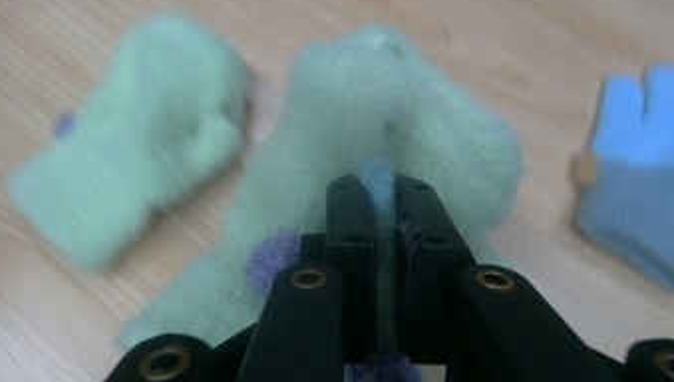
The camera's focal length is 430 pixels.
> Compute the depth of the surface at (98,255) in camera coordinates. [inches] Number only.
6.4
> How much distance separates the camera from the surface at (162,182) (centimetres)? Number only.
17.3
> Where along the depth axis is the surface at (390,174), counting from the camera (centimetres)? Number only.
11.4
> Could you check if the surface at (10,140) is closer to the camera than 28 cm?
yes
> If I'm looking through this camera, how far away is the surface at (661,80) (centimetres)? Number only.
23.3
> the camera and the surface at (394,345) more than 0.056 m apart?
yes
